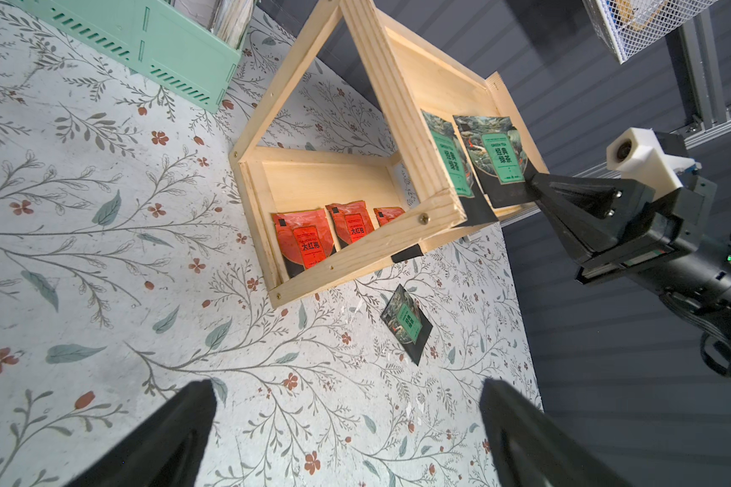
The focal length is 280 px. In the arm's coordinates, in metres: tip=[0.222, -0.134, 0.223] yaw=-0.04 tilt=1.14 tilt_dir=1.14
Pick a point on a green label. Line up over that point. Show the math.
Green label: pixel (497, 143)
Going straight down, the gripper lands at: (183, 404)
Error right in the picture ≈ 0.184 m
Error up in the picture ≈ 0.218 m
Picture right, in the arm's axes = (cos(yaw), sin(yaw)) = (cos(-0.04), sin(-0.04)) = (0.999, -0.040)
Picture up, in the arm's axes = (-sin(yaw), cos(yaw)) = (0.040, 0.999)
Move = error right · picture right + error up · picture up = 0.184 · (0.999, -0.040) + 0.218 · (0.040, 0.999) = (0.193, 0.210) m
New position = tip + move = (0.222, -0.134) + (0.193, 0.210) = (0.415, 0.076) m
Length of the move = √(0.193² + 0.210²) = 0.285 m
Lined up already (within 0.02 m)? 0.285 ≥ 0.02, so no
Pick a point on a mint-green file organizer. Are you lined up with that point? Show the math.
Mint-green file organizer: pixel (112, 14)
Going straight down, the gripper lands at: (183, 404)
Error right in the picture ≈ -0.152 m
Error up in the picture ≈ 0.294 m
Picture right, in the arm's axes = (cos(yaw), sin(yaw)) = (cos(-0.04), sin(-0.04)) = (0.999, -0.040)
Picture up, in the arm's axes = (-sin(yaw), cos(yaw)) = (0.040, 0.999)
Move = error right · picture right + error up · picture up = -0.152 · (0.999, -0.040) + 0.294 · (0.040, 0.999) = (-0.140, 0.300) m
New position = tip + move = (0.222, -0.134) + (-0.140, 0.300) = (0.082, 0.166) m
Length of the move = √((-0.140)² + 0.300²) = 0.331 m
Lined up (within 0.02 m)? 0.331 ≥ 0.02, so no
